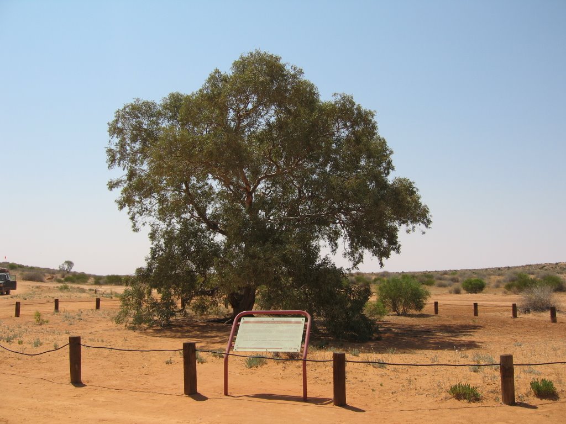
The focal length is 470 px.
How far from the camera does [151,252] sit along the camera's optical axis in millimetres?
19625

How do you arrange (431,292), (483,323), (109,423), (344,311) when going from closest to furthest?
(109,423) → (344,311) → (483,323) → (431,292)

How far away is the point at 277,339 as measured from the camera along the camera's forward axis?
848 cm

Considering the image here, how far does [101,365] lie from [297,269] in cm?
683

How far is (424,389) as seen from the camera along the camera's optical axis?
29.6 feet

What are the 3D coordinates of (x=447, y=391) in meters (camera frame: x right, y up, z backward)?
(3.02, -3.29, -8.65)

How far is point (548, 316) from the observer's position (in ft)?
78.3

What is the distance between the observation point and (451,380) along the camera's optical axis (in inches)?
373

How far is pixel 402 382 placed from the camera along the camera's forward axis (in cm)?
964

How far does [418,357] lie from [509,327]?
982 cm

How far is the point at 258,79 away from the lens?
56.8 ft

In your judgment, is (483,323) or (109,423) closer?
(109,423)

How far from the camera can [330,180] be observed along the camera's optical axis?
16750 mm

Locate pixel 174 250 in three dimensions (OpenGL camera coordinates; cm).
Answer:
(-436, -154, -1895)

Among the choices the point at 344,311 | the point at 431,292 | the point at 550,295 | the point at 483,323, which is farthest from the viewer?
the point at 431,292

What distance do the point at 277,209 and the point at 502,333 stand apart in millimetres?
9943

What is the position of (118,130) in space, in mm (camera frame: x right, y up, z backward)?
(-7379, 3683, -21172)

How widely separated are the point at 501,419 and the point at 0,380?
32.3ft

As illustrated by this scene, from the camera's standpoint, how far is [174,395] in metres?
8.87

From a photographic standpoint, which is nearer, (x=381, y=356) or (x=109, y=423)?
(x=109, y=423)

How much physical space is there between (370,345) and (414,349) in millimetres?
1491

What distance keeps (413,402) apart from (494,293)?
127 ft

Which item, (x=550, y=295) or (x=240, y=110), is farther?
(x=550, y=295)
